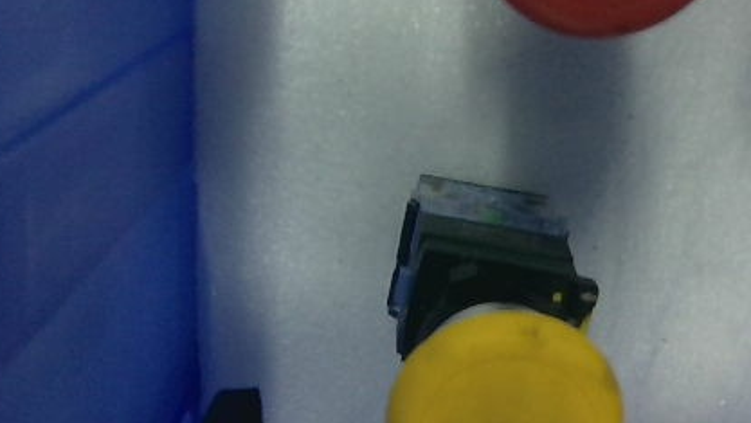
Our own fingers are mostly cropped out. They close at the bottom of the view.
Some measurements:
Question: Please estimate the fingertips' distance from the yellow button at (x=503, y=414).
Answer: 3.2 cm

